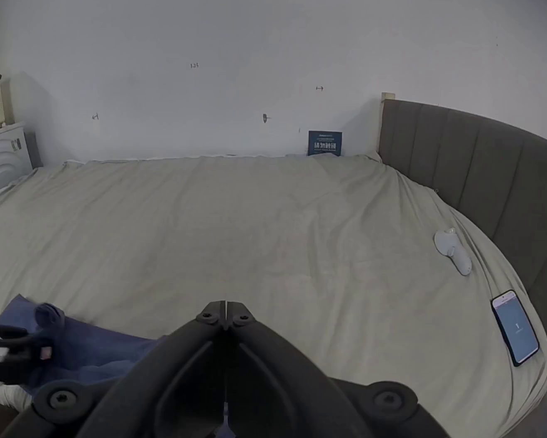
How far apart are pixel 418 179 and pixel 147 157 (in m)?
1.302

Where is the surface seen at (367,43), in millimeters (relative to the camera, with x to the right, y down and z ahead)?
(522, -851, 928)

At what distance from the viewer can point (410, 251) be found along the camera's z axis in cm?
46.5

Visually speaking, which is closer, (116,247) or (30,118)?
(116,247)

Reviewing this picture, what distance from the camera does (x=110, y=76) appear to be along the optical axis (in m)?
0.895

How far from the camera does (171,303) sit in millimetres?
336

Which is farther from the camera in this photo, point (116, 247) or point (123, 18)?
point (123, 18)

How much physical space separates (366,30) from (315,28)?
273 mm

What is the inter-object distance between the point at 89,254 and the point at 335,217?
1.892 ft

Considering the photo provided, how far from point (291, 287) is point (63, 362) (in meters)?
0.367

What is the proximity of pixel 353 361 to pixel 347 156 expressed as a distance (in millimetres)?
1007

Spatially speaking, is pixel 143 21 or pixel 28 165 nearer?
pixel 143 21

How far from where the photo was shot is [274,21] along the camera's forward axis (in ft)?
2.822

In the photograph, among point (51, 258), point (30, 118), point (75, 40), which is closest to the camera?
point (51, 258)

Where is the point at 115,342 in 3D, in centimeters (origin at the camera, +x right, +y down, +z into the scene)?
(-19.9, 17.1, 23.8)

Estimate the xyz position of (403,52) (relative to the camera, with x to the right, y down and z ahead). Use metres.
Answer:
(0.749, -0.843, 0.946)

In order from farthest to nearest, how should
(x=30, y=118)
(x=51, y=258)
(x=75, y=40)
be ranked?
(x=30, y=118), (x=75, y=40), (x=51, y=258)

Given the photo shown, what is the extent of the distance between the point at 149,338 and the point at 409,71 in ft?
4.967

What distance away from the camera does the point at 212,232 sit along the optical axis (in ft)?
1.673

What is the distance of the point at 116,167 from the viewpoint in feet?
2.993

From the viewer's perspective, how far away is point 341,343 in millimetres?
302

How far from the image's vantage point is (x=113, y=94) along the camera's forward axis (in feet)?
3.113

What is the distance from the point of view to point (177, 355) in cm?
6.6
